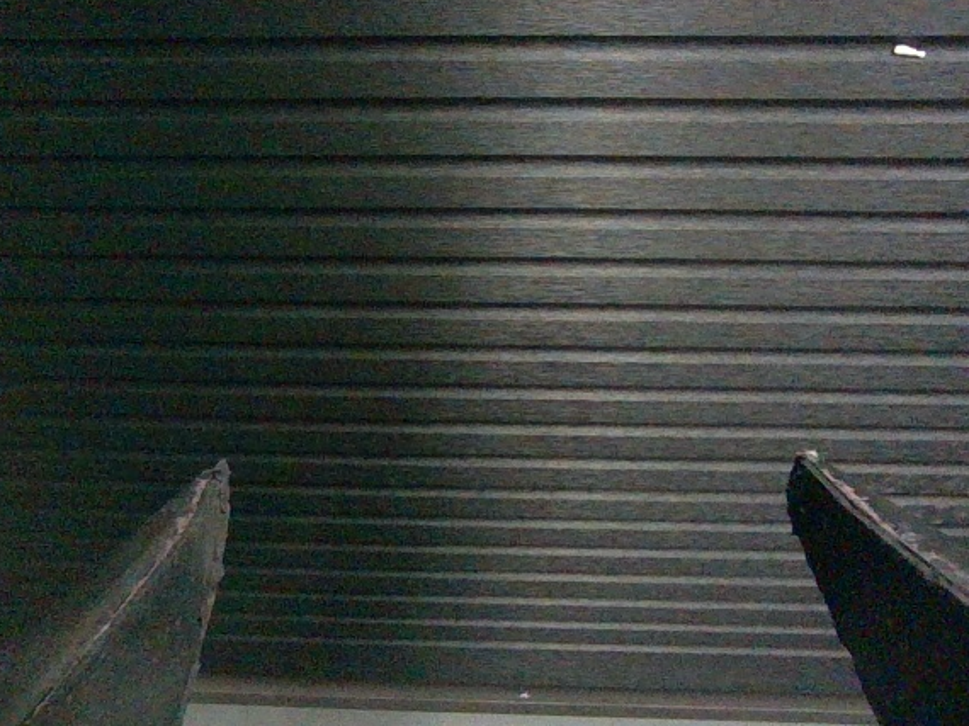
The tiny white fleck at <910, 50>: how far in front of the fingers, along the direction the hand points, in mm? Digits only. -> 203
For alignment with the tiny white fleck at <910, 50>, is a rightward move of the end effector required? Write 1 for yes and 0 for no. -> 1
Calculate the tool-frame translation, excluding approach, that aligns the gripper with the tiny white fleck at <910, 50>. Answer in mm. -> 167 to the right and 33 up
